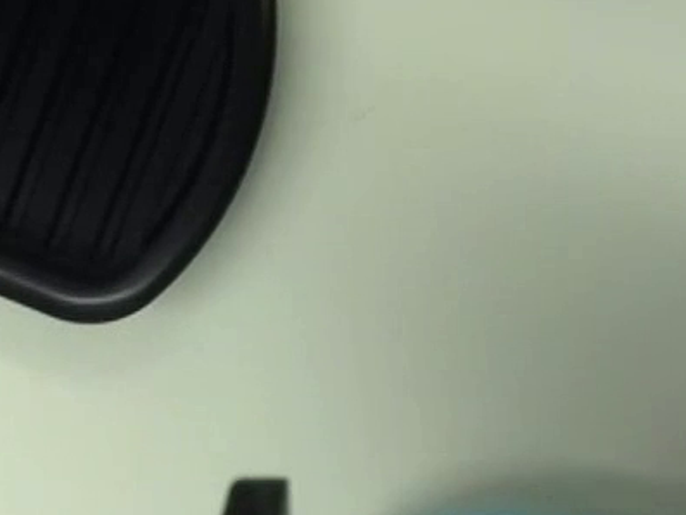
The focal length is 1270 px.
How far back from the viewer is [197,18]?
47.5 cm

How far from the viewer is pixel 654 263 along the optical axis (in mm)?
465

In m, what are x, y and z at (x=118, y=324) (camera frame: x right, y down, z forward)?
(-0.084, 0.025, 0.478)

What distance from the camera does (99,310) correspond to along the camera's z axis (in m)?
0.453

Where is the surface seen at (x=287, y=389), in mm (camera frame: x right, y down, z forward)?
(-21, 50, 473)

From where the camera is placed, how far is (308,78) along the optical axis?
0.476m

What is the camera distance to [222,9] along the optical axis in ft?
1.550

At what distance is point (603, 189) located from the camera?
46.7cm

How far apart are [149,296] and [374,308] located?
0.083m

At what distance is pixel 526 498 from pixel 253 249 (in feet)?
0.453

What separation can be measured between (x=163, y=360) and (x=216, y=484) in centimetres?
5.1

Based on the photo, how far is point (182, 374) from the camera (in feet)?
1.561

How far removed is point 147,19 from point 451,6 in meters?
0.112

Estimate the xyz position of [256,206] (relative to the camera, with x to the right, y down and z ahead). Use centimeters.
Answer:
(-3.2, -1.9, 47.6)

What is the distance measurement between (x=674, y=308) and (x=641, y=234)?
0.030 m

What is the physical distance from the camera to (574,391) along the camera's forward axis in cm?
46.6

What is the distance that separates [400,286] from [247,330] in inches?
2.33

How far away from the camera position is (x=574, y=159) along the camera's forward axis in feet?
1.536
